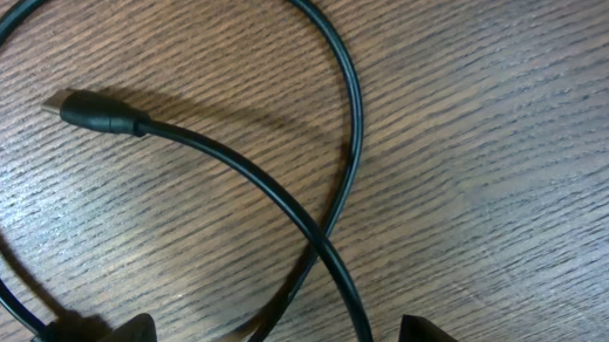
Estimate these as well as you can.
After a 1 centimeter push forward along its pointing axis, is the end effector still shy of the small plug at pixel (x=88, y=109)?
Yes
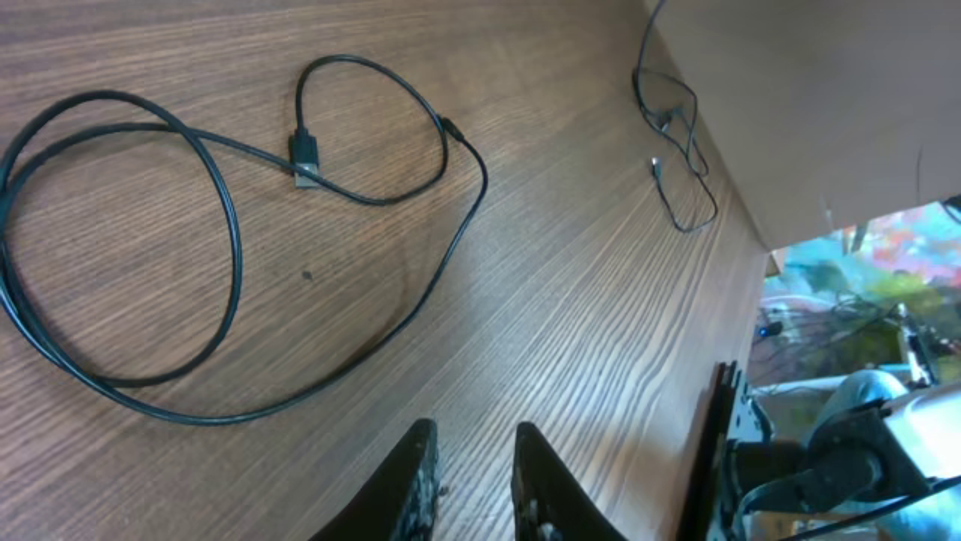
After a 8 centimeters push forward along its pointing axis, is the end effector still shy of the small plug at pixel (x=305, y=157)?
Yes
